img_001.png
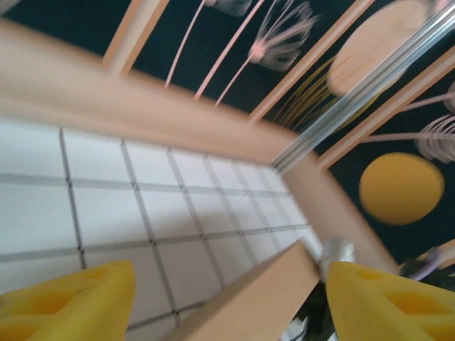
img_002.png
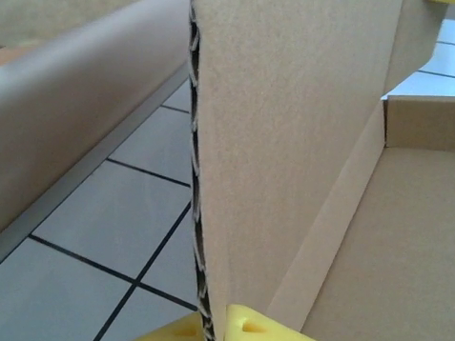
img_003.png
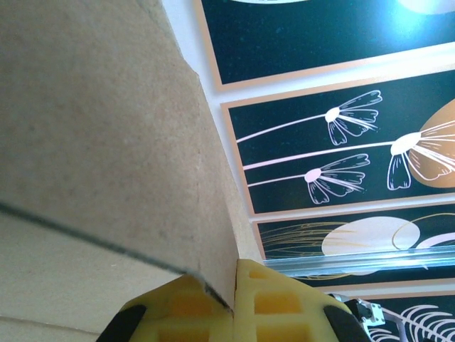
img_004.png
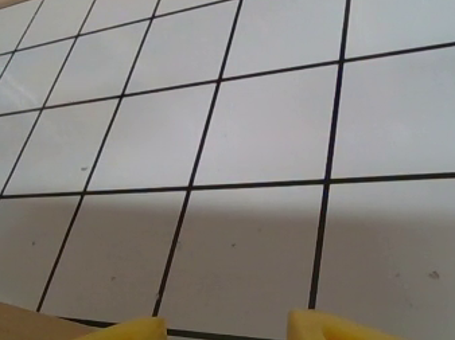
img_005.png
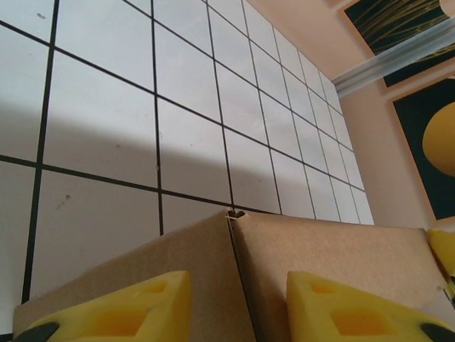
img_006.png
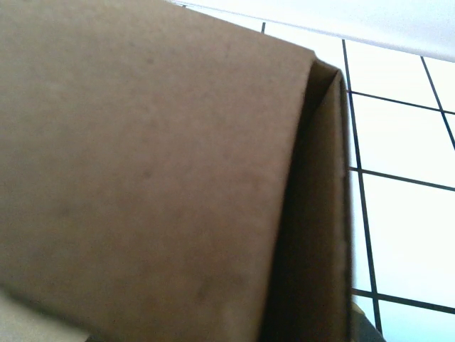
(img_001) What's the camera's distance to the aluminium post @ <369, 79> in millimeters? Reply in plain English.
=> The camera is 746mm from the aluminium post @ <369, 79>.
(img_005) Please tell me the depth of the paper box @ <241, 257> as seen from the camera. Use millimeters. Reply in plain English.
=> Estimated at 97mm.
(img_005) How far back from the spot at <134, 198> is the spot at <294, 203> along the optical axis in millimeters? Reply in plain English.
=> The spot at <294, 203> is farther by 207mm.
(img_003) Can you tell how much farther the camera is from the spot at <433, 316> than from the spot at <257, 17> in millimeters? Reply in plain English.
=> Something like 351mm.
